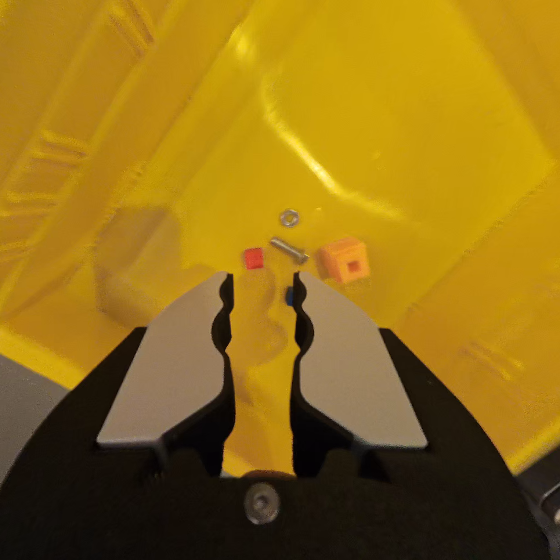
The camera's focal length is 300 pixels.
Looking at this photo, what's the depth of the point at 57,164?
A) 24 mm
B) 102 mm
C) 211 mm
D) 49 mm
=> B
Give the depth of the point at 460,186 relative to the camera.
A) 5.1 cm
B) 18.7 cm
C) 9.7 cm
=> B
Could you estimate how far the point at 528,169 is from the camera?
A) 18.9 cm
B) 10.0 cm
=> A
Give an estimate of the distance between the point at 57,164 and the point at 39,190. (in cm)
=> 1.1 cm
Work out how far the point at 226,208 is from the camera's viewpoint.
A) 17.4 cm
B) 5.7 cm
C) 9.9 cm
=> A
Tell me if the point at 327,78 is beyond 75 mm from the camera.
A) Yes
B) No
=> A
